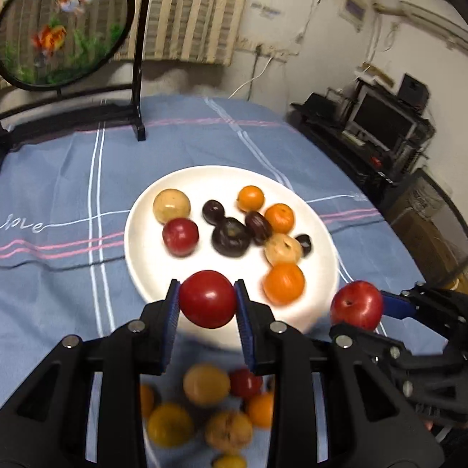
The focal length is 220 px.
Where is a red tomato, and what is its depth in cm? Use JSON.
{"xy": [207, 298], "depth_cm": 10.6}
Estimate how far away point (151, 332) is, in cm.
7.8
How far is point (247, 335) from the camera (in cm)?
7.8
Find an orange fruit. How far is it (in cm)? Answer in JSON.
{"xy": [283, 285], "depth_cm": 20.1}
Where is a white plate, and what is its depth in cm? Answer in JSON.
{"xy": [153, 267], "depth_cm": 22.3}
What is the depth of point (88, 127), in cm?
42.9
